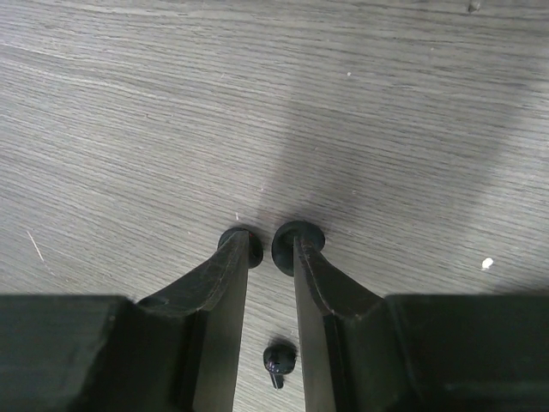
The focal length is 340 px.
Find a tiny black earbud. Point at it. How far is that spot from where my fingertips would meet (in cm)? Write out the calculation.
Where the fingertips would meet: at (269, 246), depth ≈ 14.9 cm
Tiny black earbud: at (279, 356), depth ≈ 17.8 cm
Ahead = object depth - fingertip depth = 17.8 - 14.9 = 2.9 cm
Right of the fingertips ≈ 0.5 cm
Down from the fingertips ≈ 6.2 cm
Straight-line distance = √(ahead² + right² + down²) = √(2.9² + 0.5² + 6.2²) = 6.9 cm
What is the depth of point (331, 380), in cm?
6.3
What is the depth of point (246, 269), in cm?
14.2
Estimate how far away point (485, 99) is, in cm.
12.1
